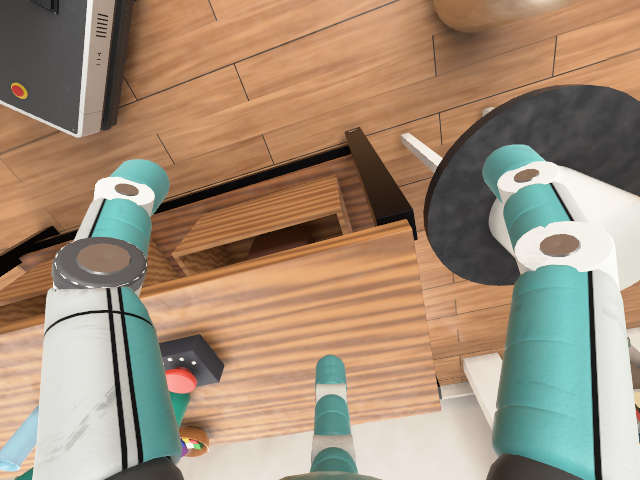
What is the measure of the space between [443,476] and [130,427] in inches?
101.27

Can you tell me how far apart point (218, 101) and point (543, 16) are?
50.12 inches

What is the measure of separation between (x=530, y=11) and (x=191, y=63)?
111.3 centimetres

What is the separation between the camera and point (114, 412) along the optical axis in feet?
0.150

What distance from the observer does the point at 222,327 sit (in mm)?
625

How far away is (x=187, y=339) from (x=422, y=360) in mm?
549

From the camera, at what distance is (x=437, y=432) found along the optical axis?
6.946ft

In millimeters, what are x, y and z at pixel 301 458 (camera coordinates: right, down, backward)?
(-147, 1734, -2246)

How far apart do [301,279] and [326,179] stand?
24.25 inches

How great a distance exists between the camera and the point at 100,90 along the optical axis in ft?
3.315

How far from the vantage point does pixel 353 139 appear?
3.541ft

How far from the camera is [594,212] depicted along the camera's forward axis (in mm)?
524

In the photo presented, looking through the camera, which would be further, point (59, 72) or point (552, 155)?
point (59, 72)

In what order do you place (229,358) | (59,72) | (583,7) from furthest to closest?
1. (583,7)
2. (59,72)
3. (229,358)

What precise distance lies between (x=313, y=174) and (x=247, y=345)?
0.683 m

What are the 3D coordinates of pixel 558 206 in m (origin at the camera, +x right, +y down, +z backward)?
(0.062, -0.009, -0.074)

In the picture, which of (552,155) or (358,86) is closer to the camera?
(552,155)

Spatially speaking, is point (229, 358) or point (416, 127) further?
point (416, 127)

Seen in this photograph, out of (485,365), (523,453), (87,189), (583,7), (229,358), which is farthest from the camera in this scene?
(485,365)

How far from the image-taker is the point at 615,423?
0.134 feet

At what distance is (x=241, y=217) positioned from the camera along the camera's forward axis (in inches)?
40.15

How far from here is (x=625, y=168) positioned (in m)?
0.700

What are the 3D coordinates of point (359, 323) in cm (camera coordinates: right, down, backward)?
(8.6, 18.2, -61.7)
